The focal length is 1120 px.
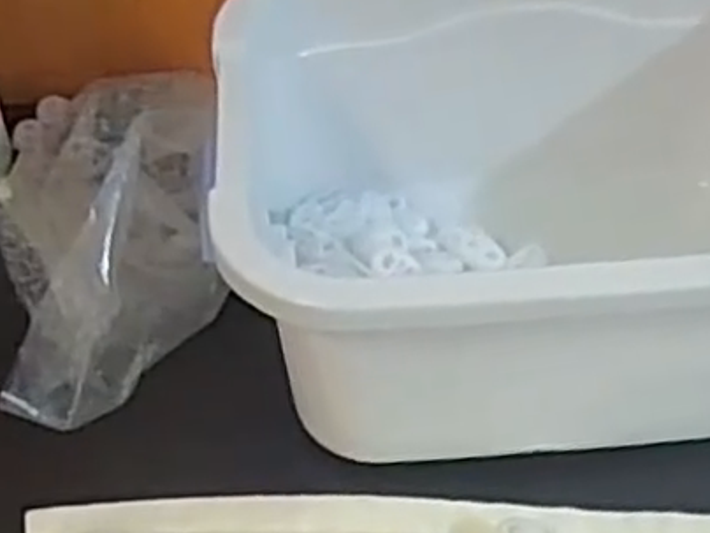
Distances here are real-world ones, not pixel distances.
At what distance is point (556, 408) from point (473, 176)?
0.138 meters

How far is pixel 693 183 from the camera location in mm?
528

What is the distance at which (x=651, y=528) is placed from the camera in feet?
1.360

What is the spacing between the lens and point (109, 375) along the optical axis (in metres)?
0.432

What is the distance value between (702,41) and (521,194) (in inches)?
4.25

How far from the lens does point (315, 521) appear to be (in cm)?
42.1

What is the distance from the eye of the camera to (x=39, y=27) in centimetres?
57.6

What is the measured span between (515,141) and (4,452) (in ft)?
0.953

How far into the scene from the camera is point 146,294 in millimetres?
460

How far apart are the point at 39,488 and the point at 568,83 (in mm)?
325

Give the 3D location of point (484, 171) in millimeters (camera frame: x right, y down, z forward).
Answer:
(61, -45, 531)

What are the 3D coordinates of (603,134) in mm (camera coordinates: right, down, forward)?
(116, -61, 523)

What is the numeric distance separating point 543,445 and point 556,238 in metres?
0.136

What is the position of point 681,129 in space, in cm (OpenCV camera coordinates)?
(15.0, -6.3, 51.6)

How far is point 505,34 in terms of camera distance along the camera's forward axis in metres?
0.489

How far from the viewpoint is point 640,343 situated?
16.98 inches

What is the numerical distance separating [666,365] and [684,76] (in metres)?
0.144

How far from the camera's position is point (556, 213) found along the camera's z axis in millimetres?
543
